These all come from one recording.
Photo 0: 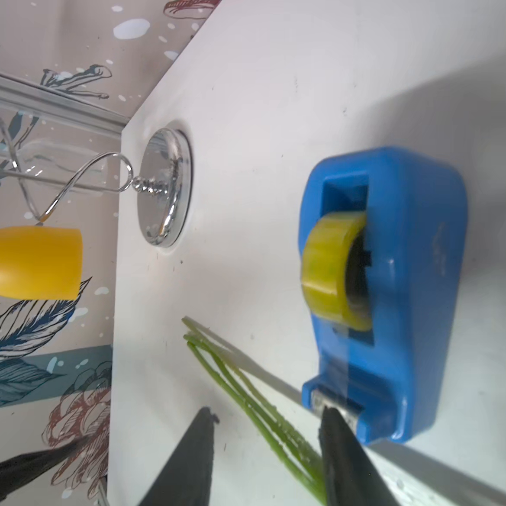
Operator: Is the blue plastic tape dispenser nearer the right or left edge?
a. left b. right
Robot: b.
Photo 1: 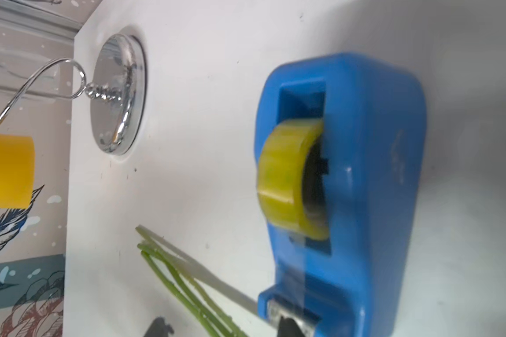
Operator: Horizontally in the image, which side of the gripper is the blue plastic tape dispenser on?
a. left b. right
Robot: b.
